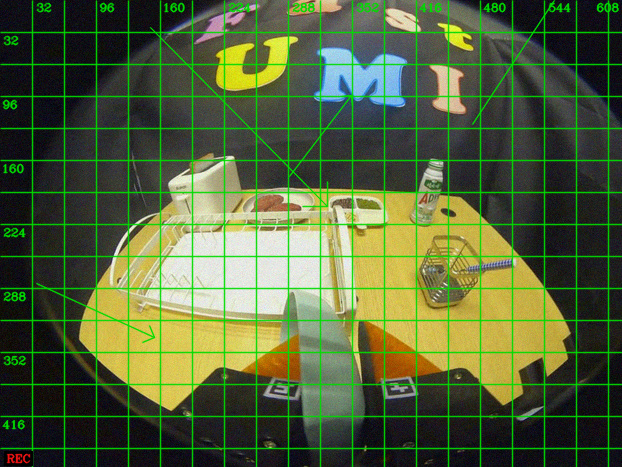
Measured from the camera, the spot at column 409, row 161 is 75.8 centimetres away.
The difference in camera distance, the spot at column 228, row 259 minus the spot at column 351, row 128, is -28.8 centimetres.
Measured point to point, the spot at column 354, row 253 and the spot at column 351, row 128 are 56.9 centimetres apart.
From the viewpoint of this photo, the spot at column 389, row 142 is 71.9 centimetres away.
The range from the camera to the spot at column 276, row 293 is 33.3 centimetres.
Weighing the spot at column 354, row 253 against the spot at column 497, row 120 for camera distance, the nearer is the spot at column 354, row 253.
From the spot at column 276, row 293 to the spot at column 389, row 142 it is 73.9 centimetres.
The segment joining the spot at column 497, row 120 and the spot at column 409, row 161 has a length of 57.4 centimetres.
